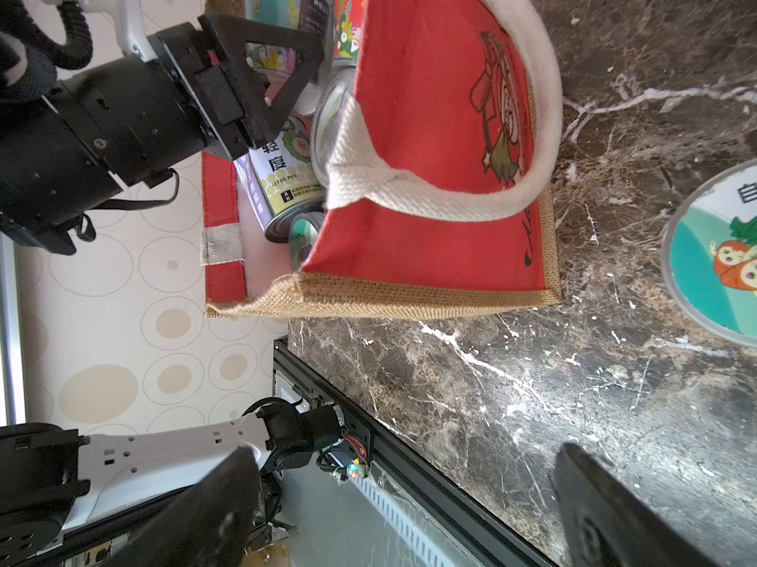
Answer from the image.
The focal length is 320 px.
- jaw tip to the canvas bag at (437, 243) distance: 4 inches.
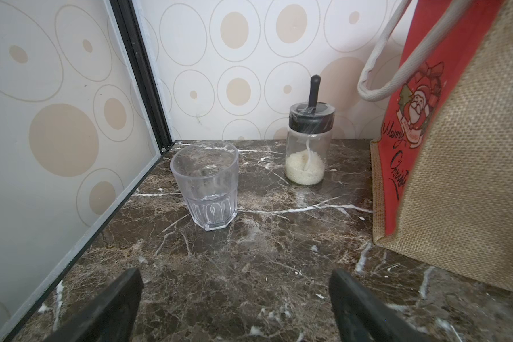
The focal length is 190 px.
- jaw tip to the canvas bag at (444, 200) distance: 8 inches.
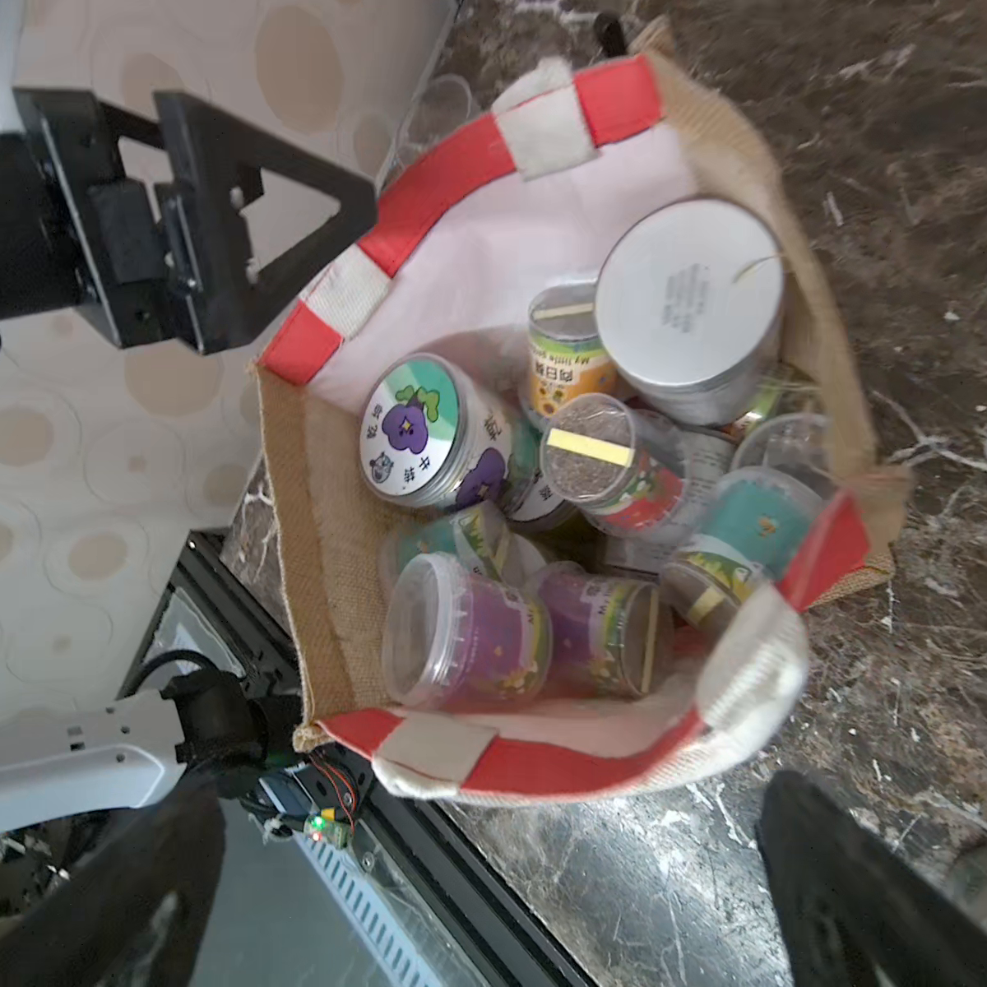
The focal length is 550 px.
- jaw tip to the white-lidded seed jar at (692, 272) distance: 9 inches.
